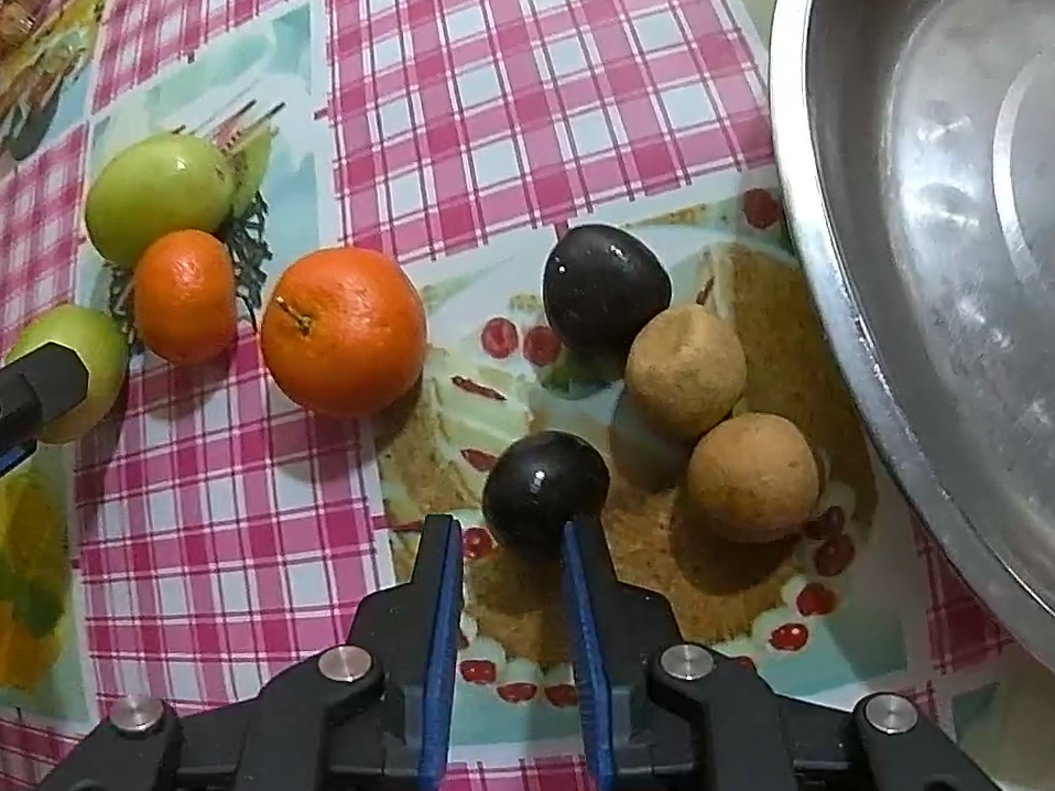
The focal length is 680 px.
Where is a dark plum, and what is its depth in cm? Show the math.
Location: (545, 492)
Edge pixels: (498, 541), (586, 442)
Size in pixels = √((586 − 498)² + (541 − 442)²) = 132 px
Actual size ≈ 2.7 cm
Depth = focal length × actual size ÷ size in pixels = 680 × 2.7 ÷ 132 = 13.9 cm
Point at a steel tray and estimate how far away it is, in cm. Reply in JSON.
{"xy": [858, 221], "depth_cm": 12.2}
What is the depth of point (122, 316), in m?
0.21
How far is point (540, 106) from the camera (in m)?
0.17
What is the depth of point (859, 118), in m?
0.13
